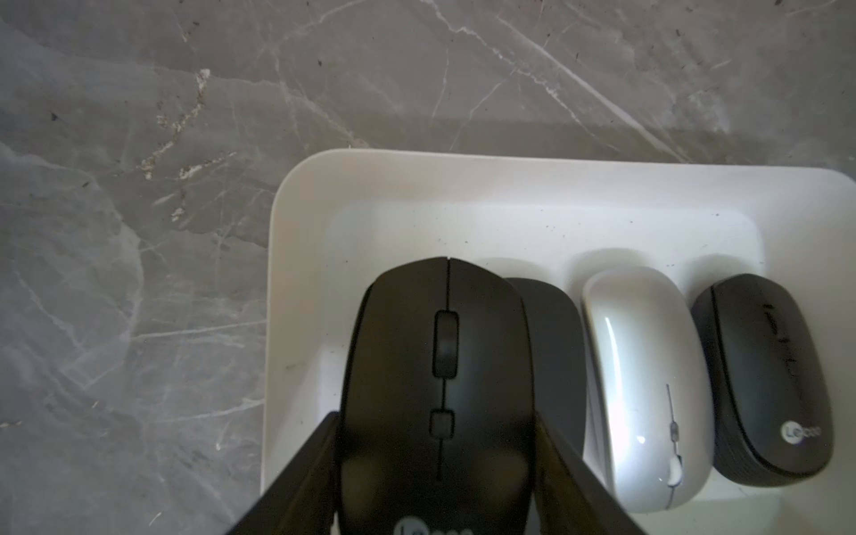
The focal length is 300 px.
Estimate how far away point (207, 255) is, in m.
0.15
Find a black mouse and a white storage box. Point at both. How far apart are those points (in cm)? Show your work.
Black mouse: at (438, 405), depth: about 8.2 cm
White storage box: at (370, 210), depth: about 15.9 cm
Difference across the image: about 7.1 cm
Depth difference = 15.9 - 8.2 = 7.7 cm
Distance = sqrt(difference across the image^2 + depth difference^2) = sqrt(7.1^2 + 7.7^2) = 10.5 cm
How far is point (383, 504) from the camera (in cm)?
7.6
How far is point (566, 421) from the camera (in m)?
0.14
